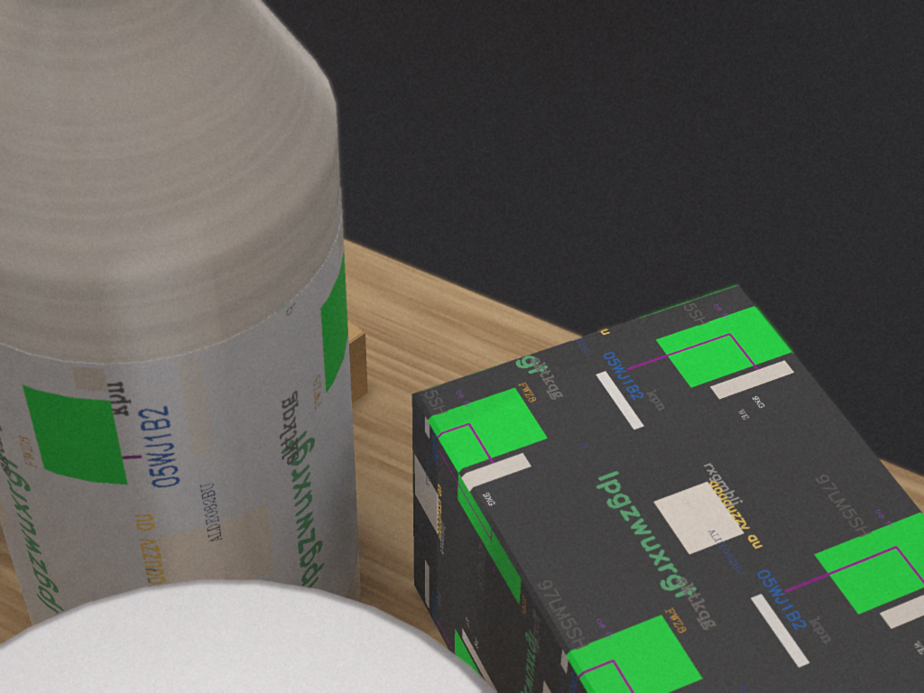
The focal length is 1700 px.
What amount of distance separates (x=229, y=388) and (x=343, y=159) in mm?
1151

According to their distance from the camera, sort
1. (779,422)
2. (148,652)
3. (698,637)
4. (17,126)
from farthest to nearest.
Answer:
(779,422), (698,637), (17,126), (148,652)

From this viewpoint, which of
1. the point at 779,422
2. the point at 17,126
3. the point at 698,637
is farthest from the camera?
the point at 779,422

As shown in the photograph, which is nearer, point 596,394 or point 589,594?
point 589,594

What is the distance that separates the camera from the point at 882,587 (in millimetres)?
278

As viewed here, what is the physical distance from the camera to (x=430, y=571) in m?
0.33

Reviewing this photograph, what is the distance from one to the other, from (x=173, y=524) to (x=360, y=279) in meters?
0.14

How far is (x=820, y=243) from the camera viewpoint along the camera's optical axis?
1.34 m

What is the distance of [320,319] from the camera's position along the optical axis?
0.889ft

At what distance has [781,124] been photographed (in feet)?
4.72

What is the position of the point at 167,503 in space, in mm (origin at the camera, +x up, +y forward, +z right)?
(-25, 274, -48)

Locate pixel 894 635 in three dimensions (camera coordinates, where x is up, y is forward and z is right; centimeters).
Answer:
(-4.6, 27.2, 6.9)

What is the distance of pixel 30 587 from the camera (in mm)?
311

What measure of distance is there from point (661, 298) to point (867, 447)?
1.00 metres

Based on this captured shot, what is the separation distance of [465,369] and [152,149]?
16.8 centimetres

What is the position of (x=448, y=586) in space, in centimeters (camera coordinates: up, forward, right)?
(-4.6, 32.4, -0.2)

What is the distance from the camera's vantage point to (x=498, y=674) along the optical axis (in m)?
0.31

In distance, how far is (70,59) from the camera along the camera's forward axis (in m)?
0.23

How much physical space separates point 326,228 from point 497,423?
0.06m

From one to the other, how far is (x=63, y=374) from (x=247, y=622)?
0.275 ft

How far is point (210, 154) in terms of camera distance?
23.7 centimetres

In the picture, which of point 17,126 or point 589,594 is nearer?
point 17,126

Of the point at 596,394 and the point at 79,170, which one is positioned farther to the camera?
the point at 596,394
